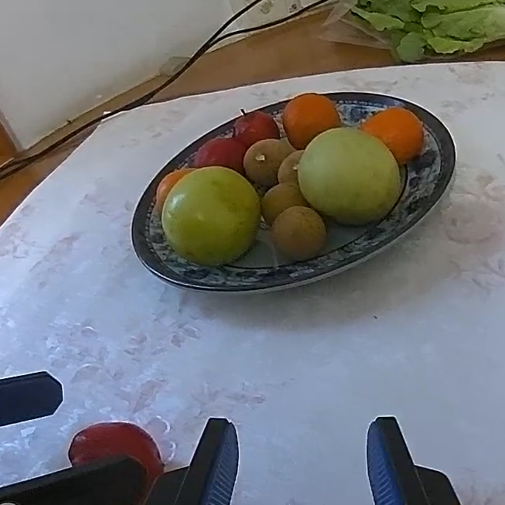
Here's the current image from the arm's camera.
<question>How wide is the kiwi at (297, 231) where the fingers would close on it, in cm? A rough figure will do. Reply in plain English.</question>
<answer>Side to side, the width of the kiwi at (297, 231) is about 2 centimeters.</answer>
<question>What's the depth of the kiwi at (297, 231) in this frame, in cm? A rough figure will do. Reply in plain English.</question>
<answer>In this image, the depth of the kiwi at (297, 231) is roughly 20 centimeters.</answer>
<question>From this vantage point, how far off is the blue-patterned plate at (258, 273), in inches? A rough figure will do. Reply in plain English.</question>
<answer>In this image, the depth of the blue-patterned plate at (258, 273) is roughly 8 inches.</answer>
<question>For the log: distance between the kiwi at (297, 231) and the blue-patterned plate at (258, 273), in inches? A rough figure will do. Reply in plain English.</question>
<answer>A straight line from the kiwi at (297, 231) to the blue-patterned plate at (258, 273) would be 1 inch long.</answer>
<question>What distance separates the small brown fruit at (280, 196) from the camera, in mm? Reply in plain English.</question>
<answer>The small brown fruit at (280, 196) lies at roughly 217 millimeters from the camera.</answer>
